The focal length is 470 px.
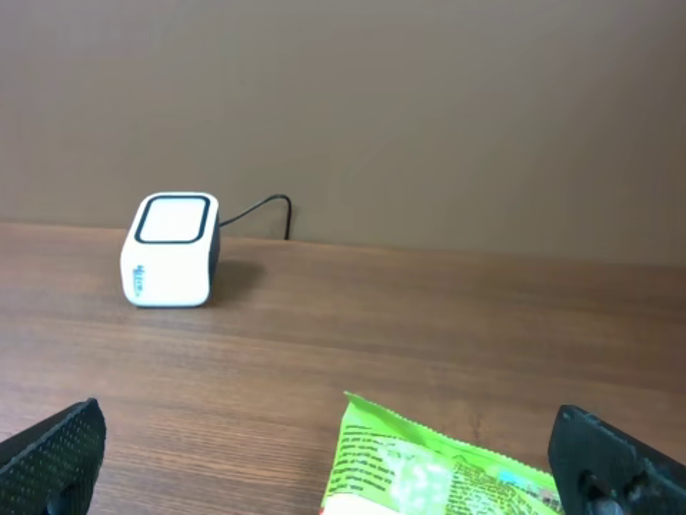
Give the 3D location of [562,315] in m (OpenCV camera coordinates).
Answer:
(0.229, 0.061, 0.492)

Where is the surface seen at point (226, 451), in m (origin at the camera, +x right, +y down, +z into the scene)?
(-0.081, 0.134, 0.317)

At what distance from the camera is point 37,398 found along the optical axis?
352 mm

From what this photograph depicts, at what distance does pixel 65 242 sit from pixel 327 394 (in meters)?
0.458

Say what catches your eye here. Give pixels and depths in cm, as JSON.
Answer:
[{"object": "small white scanner", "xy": [172, 249], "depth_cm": 46.4}]

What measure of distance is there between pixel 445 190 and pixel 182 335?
1.195ft

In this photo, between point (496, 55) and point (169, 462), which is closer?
point (169, 462)

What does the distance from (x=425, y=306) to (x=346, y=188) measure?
0.201 metres

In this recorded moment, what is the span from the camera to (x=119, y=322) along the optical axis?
451 millimetres

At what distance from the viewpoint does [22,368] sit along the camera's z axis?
38.2 centimetres

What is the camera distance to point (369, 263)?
0.585 meters

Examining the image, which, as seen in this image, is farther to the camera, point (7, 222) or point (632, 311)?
point (7, 222)

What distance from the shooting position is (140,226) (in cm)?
48.5

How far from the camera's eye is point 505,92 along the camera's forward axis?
541 mm

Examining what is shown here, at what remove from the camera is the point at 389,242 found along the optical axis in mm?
640

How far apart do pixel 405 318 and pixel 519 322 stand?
0.117 metres

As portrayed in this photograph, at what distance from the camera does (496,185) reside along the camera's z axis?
23.19 inches

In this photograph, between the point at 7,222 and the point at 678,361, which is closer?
the point at 678,361
